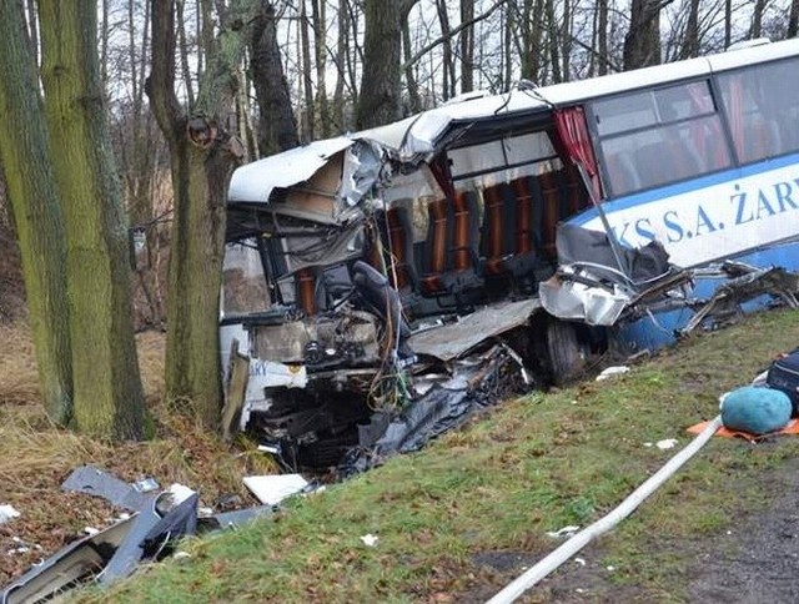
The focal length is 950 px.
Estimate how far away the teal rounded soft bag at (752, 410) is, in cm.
490.6
